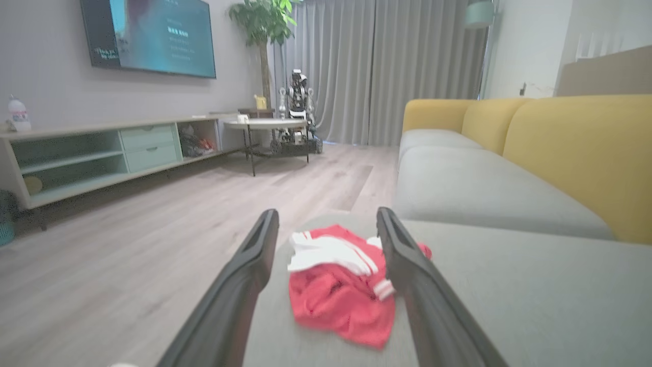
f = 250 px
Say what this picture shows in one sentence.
A living room is seen from behind two dark gripper fingers, with a crumpled red and white cloth on a grey sofa seat in front of them.

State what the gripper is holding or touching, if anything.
The open gripper fingers are positioned around a crumpled red and white cloth, but they don't appear to be gripping it.

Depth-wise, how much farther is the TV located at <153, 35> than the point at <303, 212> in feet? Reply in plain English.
1.5 ft more distance.

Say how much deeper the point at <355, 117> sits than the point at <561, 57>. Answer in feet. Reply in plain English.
Looks like 8.1 ft.

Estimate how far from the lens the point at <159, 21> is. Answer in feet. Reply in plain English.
Depth: 6.6 ft.

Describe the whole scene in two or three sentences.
A sofa with grey seats and yellow backrests runs along the right side of a living room with a light wood-look floor. On the left, a TV hangs on the wall above a long low cabinet with pale green sections. At the back are grey curtains, a leafy plant, a round table and a black and silver machine.

